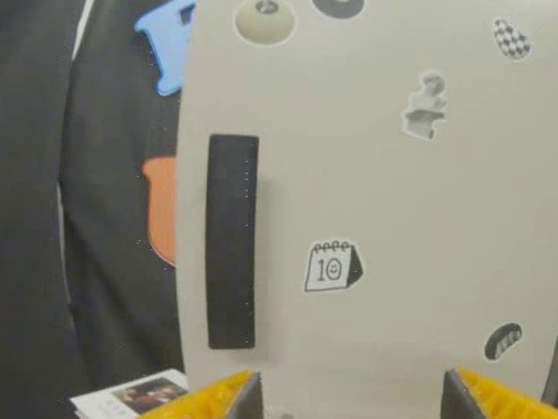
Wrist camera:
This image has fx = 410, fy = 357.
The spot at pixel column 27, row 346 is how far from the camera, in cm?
93.0
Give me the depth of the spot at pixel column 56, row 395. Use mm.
986
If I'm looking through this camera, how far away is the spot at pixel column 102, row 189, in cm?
104.9
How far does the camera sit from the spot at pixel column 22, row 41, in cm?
83.4
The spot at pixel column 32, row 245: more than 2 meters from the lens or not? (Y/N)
N.
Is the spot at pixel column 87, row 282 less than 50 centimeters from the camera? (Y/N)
N.
